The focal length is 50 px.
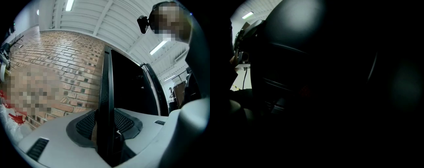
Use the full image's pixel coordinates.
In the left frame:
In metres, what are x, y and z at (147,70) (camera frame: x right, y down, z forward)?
(0.333, -0.103, 0.312)

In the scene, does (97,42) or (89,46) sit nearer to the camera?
(89,46)

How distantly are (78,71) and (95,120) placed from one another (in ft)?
1.693

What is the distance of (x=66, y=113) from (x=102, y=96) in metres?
0.403

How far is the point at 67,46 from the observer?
554 mm

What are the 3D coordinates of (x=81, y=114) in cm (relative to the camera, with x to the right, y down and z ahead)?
(-4.3, 5.6, 7.5)

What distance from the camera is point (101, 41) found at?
3.641 ft

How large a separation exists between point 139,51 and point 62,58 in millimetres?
2572

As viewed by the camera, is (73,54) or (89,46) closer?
(73,54)

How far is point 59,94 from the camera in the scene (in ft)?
1.054

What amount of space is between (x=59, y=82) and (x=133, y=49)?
2412 mm

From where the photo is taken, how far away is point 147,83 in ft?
0.964

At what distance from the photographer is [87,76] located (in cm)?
51.2

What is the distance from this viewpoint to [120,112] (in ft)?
0.278

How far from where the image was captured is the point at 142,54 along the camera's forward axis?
173.7 cm

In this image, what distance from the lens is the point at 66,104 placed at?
1.053ft

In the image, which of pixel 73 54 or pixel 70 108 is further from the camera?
pixel 73 54
